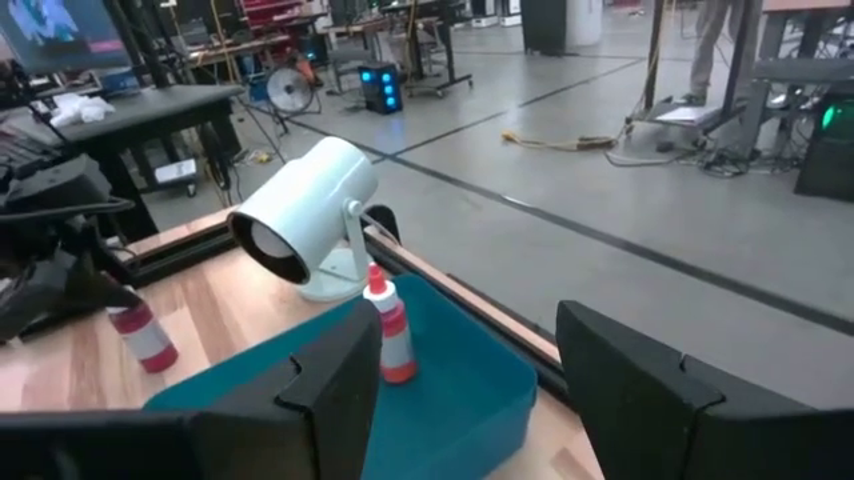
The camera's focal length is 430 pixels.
How far should the jaws open to grab the white cylinder seen at (291, 212)? Roughly is fine.
Close to 96 mm.
The white cylinder seen at (291, 212), length end to end? Roughly is fine.
Estimated 172 mm.
Camera distance of the placed bottle seen at (398, 367)? Roughly is fine.
The placed bottle seen at (398, 367) sits about 385 mm away.
If I'm looking through this camera, how far away is the white cylinder seen at (291, 212)? Roughly is fine.
I'd estimate 440 mm.
